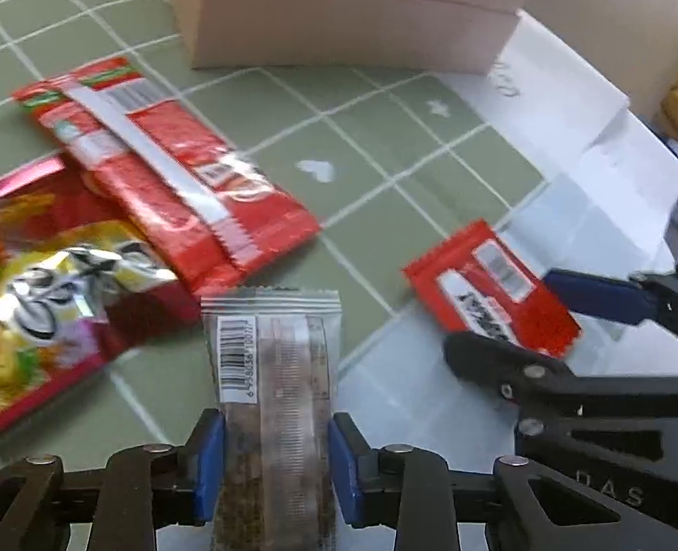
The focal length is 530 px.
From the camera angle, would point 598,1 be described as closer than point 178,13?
No

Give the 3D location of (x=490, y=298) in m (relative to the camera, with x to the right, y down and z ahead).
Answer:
(0.066, 0.009, 0.223)

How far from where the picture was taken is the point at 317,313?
16.3 cm

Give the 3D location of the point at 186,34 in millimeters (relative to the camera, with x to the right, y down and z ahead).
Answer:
(-78, -130, 252)

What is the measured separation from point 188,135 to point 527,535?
19.9cm

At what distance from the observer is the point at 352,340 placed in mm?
202

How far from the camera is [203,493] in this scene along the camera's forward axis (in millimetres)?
91

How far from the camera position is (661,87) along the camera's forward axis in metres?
0.59

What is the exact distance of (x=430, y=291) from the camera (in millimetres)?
216

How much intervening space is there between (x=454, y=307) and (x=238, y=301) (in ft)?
0.32

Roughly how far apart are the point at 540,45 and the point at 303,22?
0.23 meters

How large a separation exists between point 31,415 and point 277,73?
0.684 feet

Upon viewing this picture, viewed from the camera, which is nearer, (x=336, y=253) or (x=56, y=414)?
(x=56, y=414)

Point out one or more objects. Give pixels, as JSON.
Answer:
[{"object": "clear-wrapped brown snack bar", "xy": [274, 398]}]

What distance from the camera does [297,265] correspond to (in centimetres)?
21.1

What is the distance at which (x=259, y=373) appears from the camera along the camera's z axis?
14.6 cm

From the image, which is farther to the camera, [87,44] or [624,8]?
[624,8]

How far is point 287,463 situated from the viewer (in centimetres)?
13.7
